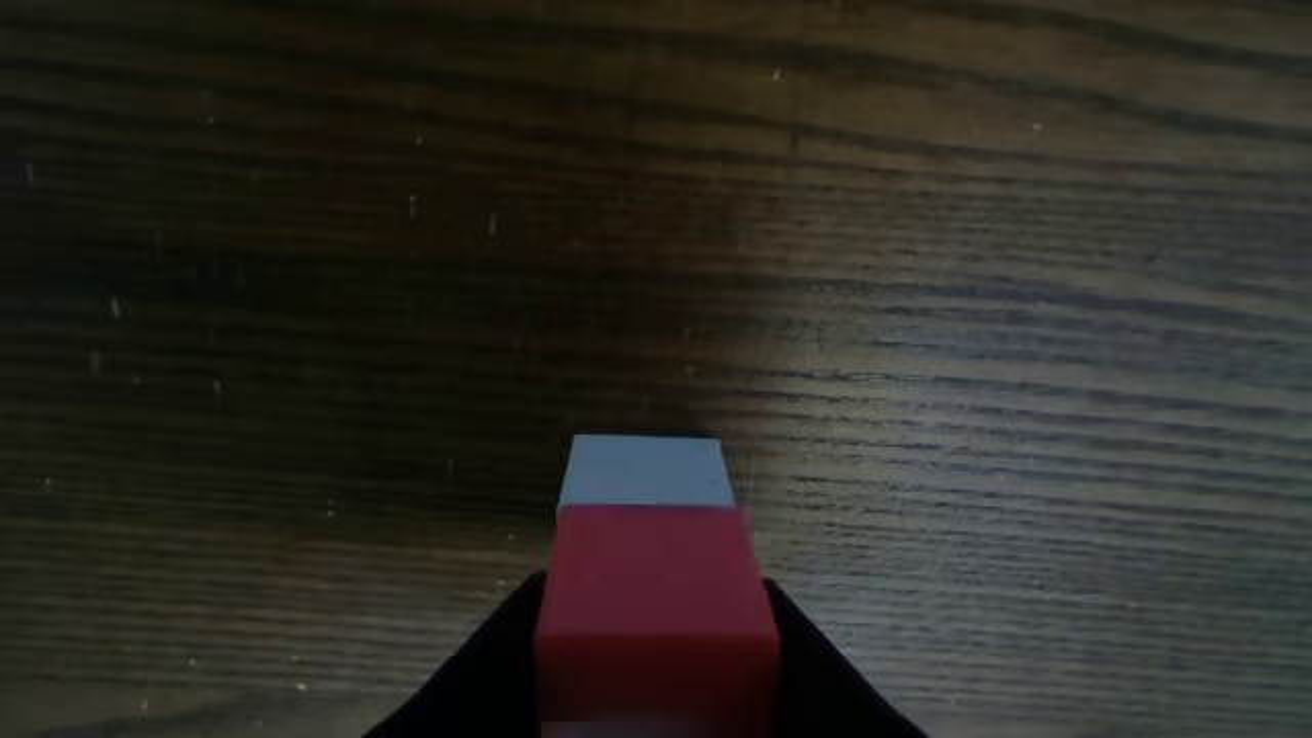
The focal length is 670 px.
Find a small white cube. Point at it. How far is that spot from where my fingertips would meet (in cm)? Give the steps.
Where the fingertips would meet: at (643, 616), depth ≈ 9.6 cm
Small white cube: at (648, 470), depth ≈ 10.4 cm
Forward = object depth - fingertip depth = 10.4 - 9.6 = 0.8 cm
Right of the fingertips ≈ 0.1 cm
Down from the fingertips ≈ -2.0 cm
Straight-line distance = sqrt(forward^2 + right^2 + down^2) = sqrt(0.8^2 + 0.1^2 + (-2.0)^2) = 2.2 cm
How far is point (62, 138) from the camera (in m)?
0.103
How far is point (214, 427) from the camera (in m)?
0.117
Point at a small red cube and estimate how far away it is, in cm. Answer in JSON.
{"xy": [659, 605], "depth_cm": 7.4}
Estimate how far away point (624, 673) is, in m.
0.070
